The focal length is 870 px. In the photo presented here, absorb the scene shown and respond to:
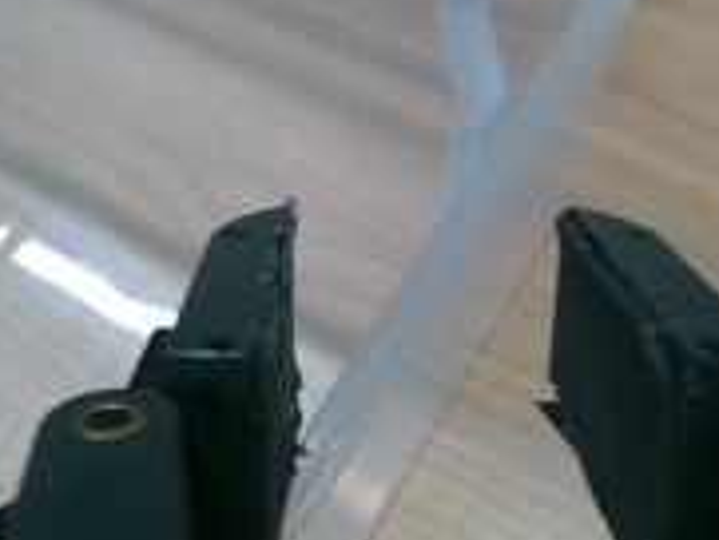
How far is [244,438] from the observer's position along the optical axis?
78 millimetres

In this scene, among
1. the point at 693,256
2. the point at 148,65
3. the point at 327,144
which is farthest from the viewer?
the point at 148,65

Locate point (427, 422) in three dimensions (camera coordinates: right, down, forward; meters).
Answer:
(0.017, 0.038, 0.219)

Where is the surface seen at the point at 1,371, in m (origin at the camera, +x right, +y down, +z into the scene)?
(-0.097, 0.027, 0.234)

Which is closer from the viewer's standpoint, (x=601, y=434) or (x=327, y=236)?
(x=601, y=434)

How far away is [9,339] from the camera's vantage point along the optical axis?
0.238 metres

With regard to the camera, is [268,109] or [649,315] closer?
[649,315]

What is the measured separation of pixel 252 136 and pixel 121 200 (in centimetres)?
4.4

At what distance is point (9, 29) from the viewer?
0.980 ft

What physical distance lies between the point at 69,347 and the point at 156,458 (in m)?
0.182

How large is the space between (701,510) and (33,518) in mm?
56

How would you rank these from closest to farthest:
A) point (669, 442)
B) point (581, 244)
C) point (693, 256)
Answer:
point (669, 442) → point (581, 244) → point (693, 256)

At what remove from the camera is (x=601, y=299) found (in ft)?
0.300

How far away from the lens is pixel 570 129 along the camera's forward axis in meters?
0.260

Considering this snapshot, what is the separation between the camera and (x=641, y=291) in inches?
3.37

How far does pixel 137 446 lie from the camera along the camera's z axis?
0.068 metres

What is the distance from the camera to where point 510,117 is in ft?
0.463

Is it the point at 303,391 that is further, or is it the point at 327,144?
the point at 327,144

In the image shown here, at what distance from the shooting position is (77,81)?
11.19 inches

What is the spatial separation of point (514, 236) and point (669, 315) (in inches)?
6.31

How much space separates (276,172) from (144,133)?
0.152 feet

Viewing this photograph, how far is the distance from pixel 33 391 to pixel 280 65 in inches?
4.99

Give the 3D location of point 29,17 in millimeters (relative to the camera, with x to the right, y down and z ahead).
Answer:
(-117, -90, 301)
